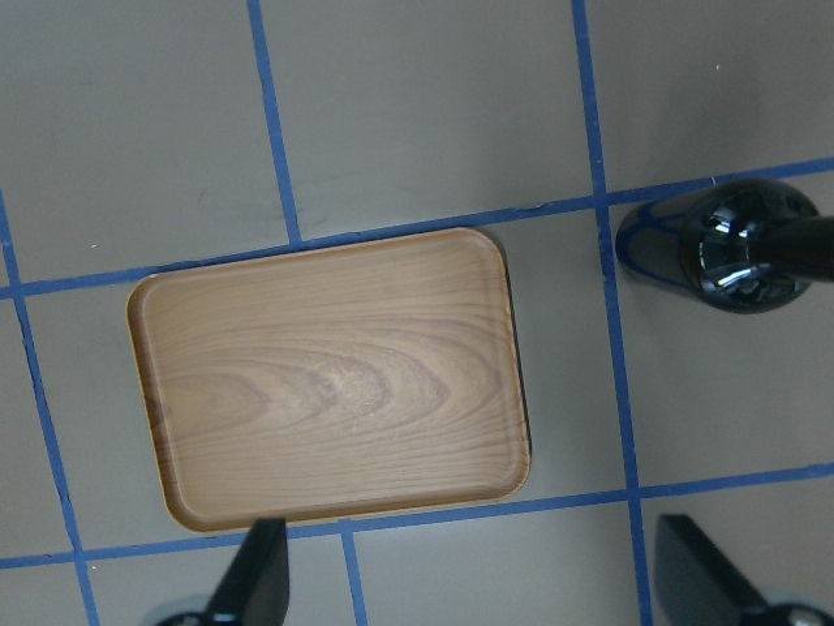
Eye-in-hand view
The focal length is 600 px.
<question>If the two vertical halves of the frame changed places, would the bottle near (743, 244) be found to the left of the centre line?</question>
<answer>Yes</answer>
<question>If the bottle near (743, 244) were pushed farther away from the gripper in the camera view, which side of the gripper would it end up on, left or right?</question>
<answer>Right</answer>
